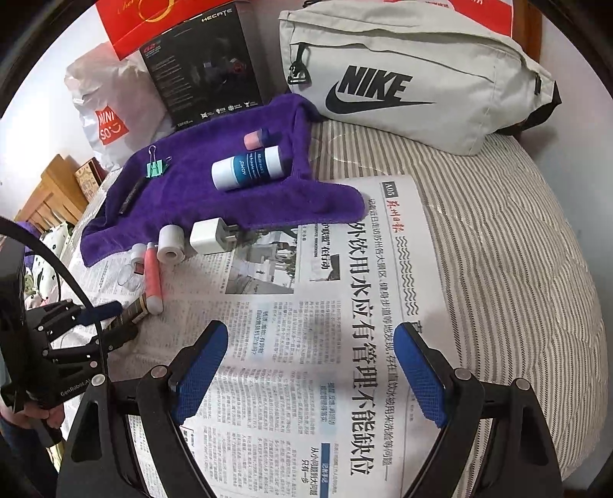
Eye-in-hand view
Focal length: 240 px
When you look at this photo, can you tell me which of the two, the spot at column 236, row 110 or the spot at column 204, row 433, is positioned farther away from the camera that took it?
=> spot at column 236, row 110
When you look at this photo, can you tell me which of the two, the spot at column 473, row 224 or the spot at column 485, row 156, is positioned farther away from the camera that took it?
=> spot at column 485, row 156
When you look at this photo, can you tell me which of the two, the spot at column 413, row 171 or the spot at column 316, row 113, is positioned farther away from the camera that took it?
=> spot at column 316, row 113
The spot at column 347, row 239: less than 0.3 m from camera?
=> Yep
